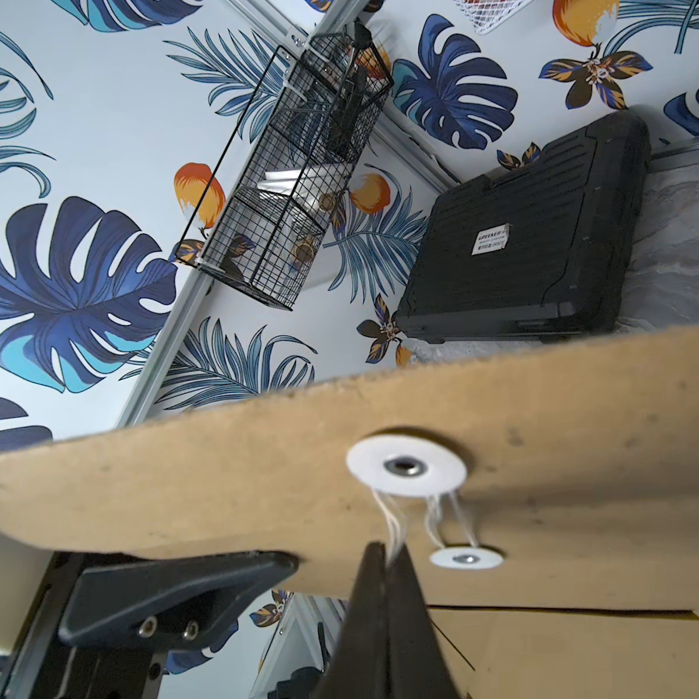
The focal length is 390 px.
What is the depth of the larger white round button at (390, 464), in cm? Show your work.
True size ~ 2.6 cm
Endpoints: (346, 459), (466, 473)
Size in the image = sqrt((466 - 346)**2 + (473 - 459)**2) = 121 px
Depth = focal length * true size / size in the image = 390 * 2.6 / 121 = 8.4 cm
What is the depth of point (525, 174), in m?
0.59
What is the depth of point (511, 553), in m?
0.14
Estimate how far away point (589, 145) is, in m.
0.51
